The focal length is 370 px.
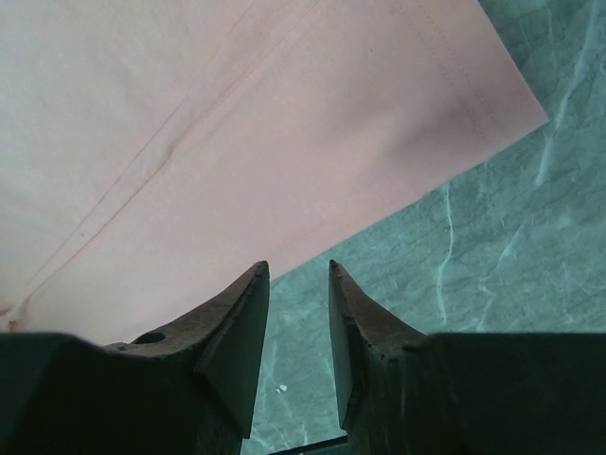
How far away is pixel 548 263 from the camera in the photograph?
0.678 ft

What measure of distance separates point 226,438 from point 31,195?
266 millimetres

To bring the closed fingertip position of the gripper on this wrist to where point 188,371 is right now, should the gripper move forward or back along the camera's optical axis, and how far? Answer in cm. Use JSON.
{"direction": "back", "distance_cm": 9.0}

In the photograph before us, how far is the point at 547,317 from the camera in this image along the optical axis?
0.223 m

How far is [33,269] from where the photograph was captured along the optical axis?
1.003ft

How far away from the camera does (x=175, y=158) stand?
22.5 cm

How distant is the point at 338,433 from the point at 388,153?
25.7 centimetres

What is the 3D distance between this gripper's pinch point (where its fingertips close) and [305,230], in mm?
82

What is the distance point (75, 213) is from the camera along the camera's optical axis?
0.265 metres

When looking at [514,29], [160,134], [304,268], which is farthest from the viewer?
[304,268]

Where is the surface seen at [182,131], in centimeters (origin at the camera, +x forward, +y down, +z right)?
(21.5, -5.5, -7.4)

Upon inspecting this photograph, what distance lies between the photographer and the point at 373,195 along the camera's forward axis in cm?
20.9

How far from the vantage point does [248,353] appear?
0.109 metres

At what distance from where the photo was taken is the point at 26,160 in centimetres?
25.1

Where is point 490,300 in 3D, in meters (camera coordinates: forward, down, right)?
(0.226, 0.045, 0.110)

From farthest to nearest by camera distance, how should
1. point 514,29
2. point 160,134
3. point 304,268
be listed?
point 304,268
point 160,134
point 514,29

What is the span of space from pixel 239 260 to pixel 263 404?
156 mm

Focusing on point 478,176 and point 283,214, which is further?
point 283,214

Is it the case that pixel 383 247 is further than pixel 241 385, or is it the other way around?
pixel 383 247

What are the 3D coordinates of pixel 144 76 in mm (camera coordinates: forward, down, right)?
(204, -82, -92)

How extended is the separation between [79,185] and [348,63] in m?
0.197

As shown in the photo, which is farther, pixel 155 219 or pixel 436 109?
pixel 155 219

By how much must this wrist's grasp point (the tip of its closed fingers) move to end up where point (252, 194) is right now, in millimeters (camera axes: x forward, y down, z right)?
(76, -37, -30)

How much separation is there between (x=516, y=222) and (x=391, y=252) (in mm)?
70

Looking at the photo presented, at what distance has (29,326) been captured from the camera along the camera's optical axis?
13.32 inches

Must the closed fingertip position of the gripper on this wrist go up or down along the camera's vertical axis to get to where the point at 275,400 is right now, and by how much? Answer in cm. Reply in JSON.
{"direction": "down", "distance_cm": 13.3}

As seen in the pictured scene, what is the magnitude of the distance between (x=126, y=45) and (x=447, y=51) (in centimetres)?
16.5
